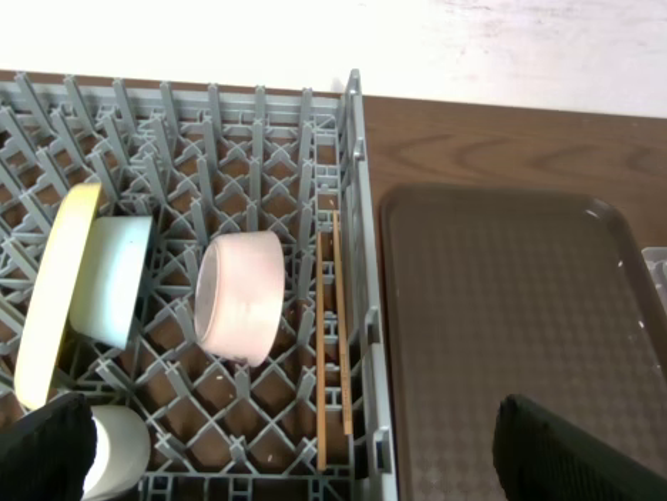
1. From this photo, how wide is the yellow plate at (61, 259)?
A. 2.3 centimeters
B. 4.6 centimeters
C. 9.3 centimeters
A. 2.3 centimeters
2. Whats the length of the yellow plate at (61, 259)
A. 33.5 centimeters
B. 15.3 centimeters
B. 15.3 centimeters
